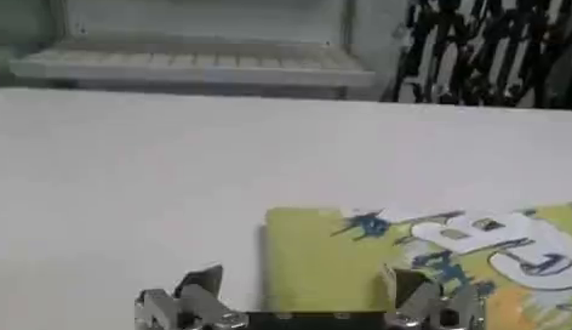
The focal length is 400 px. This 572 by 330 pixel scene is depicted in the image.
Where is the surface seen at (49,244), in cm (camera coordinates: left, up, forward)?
(16.1, -5.4, 26.7)

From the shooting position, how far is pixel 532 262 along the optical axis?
28.0cm

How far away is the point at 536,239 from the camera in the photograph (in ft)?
1.001

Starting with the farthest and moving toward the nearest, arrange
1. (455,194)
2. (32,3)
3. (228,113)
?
(32,3) → (228,113) → (455,194)

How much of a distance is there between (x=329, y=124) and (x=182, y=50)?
2.553 feet

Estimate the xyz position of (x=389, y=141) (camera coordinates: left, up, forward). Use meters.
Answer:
(-0.124, 0.028, 0.483)

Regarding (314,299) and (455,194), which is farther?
(455,194)

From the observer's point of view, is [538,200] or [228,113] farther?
[228,113]

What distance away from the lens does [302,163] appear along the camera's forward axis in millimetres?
414

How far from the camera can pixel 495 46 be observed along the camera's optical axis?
1.194m

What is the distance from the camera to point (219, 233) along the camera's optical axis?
29.3 centimetres

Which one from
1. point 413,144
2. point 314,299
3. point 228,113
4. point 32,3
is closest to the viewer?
point 314,299

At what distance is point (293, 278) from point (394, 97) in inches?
32.43

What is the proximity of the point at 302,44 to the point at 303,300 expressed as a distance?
1221mm

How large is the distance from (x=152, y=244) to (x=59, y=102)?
0.354 metres

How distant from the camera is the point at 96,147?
0.411 meters

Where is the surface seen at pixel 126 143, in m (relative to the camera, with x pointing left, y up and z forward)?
(0.171, 0.022, 0.426)

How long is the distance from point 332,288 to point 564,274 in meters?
0.163

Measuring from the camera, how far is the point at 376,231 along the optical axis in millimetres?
305

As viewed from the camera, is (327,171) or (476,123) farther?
(476,123)

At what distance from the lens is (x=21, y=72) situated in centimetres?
94.8

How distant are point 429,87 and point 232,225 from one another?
1043mm

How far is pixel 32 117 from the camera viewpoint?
47.6cm
